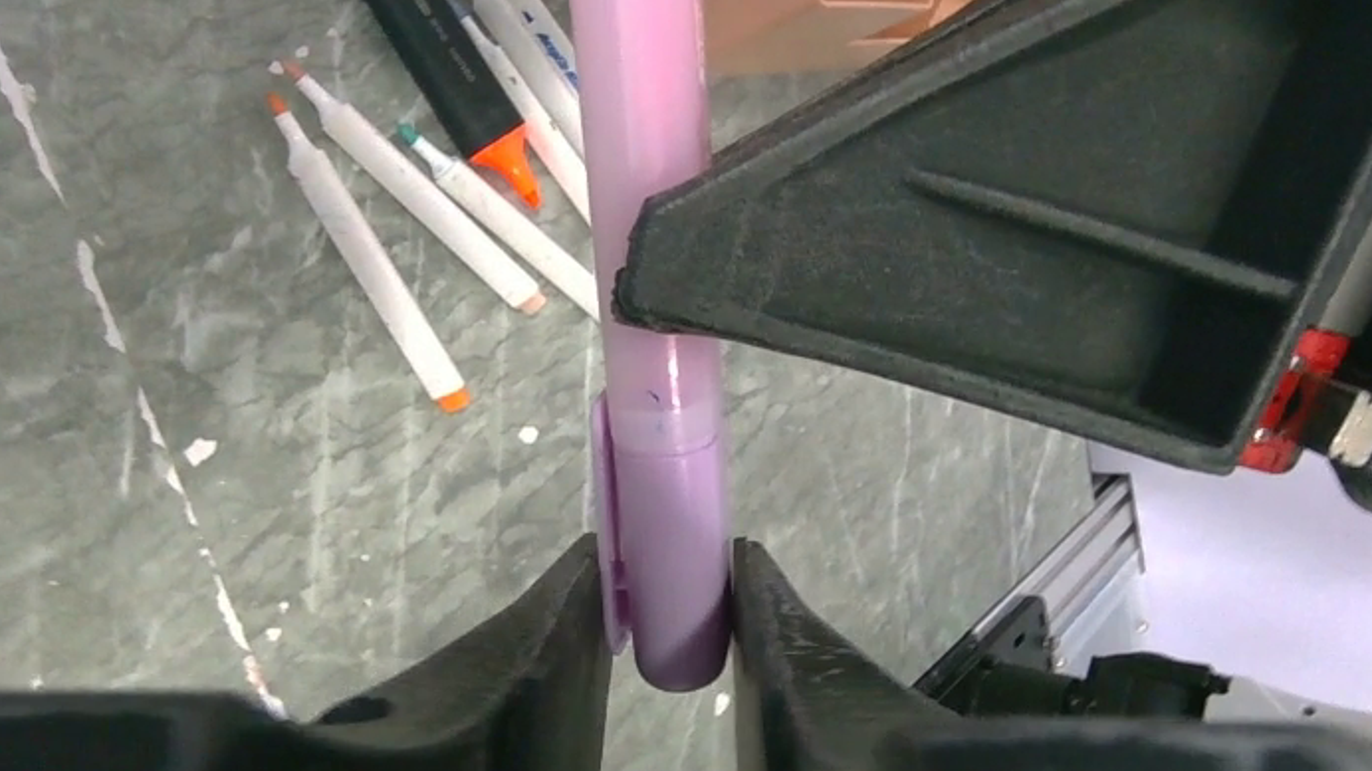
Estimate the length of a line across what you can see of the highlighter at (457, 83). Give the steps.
Physical size ~ 2.4 cm
Opposite edges: (429, 102), (486, 66)
Size in the image = sqrt((486 - 429)**2 + (102 - 66)**2) = 67 px
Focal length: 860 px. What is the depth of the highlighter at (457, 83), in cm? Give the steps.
Depth = focal length * physical size / size in the image = 860 * 2.4 / 67 = 30.8 cm
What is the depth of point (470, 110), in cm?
29.4
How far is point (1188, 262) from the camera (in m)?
0.10
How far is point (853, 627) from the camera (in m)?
0.47
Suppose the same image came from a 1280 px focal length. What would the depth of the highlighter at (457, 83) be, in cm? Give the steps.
Depth = focal length * physical size / size in the image = 1280 * 2.4 / 67 = 45.9 cm
